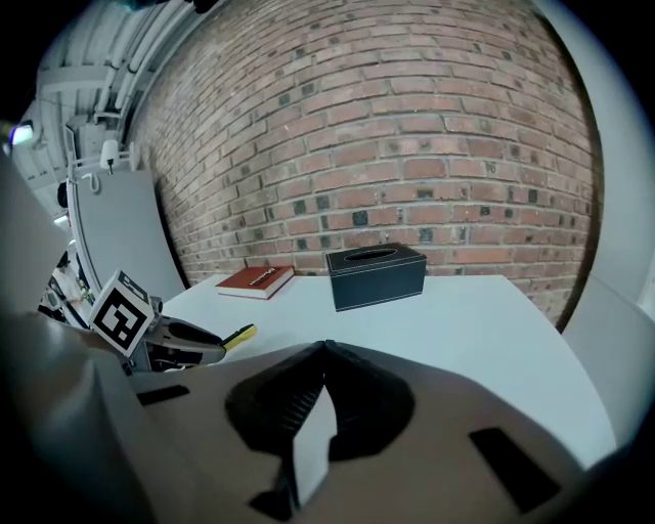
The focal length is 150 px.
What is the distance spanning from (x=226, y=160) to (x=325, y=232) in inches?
18.65

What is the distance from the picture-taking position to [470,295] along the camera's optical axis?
0.878ft

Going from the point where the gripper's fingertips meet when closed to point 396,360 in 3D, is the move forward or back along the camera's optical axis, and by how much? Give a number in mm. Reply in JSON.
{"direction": "back", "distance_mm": 29}

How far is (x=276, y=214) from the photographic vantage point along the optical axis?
18.98 inches

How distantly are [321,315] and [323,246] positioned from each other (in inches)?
8.87

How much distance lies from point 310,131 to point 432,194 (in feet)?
1.196

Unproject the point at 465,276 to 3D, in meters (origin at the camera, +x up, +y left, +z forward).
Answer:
(-0.038, -0.369, 0.333)

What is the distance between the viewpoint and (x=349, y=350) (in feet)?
0.307

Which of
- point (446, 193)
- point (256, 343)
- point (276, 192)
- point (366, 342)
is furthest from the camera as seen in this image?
point (276, 192)

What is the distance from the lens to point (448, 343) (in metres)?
0.188

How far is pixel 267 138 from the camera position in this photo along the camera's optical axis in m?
0.387

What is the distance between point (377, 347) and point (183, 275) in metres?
1.309

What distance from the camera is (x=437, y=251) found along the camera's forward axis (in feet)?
1.216

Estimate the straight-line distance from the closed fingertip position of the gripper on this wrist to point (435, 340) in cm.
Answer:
21.4

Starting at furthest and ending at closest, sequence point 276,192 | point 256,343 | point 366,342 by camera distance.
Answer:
point 276,192, point 256,343, point 366,342

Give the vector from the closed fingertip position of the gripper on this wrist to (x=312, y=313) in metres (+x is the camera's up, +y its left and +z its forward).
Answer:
(-0.060, 0.026, 0.224)

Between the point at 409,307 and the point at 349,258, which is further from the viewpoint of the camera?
the point at 349,258

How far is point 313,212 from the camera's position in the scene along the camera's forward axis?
1.452 ft

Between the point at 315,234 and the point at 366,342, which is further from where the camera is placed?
the point at 315,234

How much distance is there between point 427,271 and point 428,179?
24.9 centimetres

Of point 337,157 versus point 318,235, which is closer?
point 337,157

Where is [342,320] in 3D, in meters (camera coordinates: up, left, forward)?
(-0.115, -0.029, 0.293)

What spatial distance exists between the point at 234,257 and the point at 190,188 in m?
0.428

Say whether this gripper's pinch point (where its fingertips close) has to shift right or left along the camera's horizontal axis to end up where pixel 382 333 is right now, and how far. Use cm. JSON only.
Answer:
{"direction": "right", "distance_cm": 10.2}

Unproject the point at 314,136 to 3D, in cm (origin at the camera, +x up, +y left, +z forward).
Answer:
(34.5, 3.5, 35.4)

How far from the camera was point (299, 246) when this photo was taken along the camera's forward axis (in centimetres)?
50.1

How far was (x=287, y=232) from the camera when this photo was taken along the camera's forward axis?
497 millimetres
